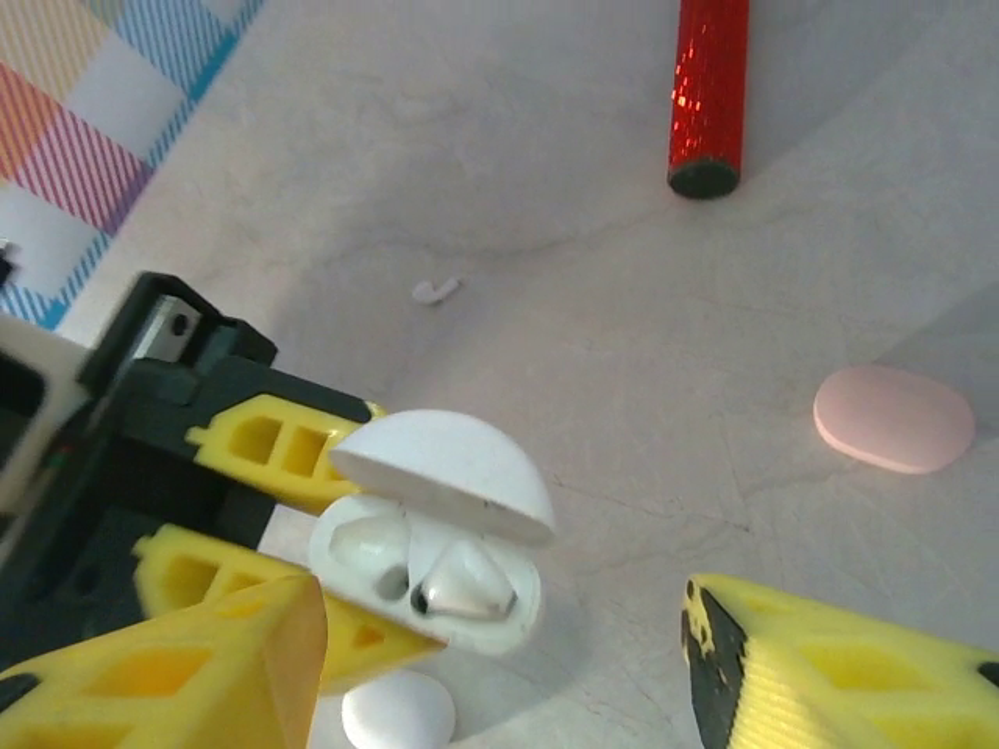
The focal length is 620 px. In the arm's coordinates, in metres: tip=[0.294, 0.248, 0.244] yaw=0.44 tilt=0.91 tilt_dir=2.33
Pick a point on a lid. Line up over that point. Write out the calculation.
Lid: at (445, 464)
Where the gripper would land: (550, 611)
Error right in the image ≈ -0.014 m
Error up in the image ≈ 0.025 m
Image right, in the arm's axes = (cos(yaw), sin(yaw)) = (cos(0.44), sin(0.44)) = (0.905, 0.426)
Image up, in the arm's axes = (-sin(yaw), cos(yaw)) = (-0.426, 0.905)
Move = error right × image right + error up × image up = -0.014 × (0.905, 0.426) + 0.025 × (-0.426, 0.905) = (-0.023, 0.017) m
Target = tip + move = (0.294, 0.248) + (-0.023, 0.017) = (0.271, 0.265) m
Distance to move = √((-0.023)² + 0.017²) = 0.029 m
Lined up to begin with (within 0.02 m)? 0.029 ≥ 0.02, so no
